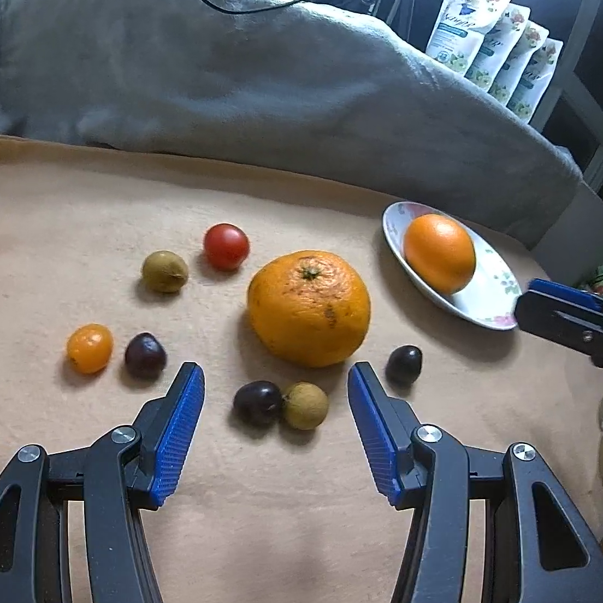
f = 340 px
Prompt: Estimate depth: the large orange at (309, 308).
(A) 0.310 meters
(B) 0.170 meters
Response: B

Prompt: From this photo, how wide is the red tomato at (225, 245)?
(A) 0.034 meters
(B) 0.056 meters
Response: A

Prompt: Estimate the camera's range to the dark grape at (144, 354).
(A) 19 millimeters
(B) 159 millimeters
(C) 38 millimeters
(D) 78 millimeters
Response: B

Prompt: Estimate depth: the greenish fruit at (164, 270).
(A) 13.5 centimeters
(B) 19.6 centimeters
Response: B

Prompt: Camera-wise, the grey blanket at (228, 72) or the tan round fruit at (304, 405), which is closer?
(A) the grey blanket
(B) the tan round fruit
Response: B

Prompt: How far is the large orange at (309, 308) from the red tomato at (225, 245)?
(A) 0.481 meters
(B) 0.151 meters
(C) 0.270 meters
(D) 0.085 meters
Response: D

